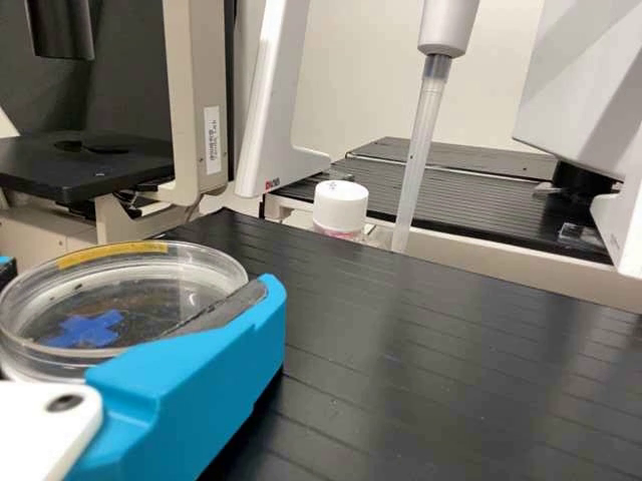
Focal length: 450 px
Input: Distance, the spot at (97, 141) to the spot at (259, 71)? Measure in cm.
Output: 20.7 cm
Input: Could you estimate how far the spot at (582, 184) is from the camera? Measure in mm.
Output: 468 mm
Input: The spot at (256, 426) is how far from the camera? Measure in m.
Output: 0.143 m
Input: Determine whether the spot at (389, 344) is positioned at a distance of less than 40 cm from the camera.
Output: Yes
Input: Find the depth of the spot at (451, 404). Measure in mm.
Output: 160 mm
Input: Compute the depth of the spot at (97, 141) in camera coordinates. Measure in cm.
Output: 45.7 cm
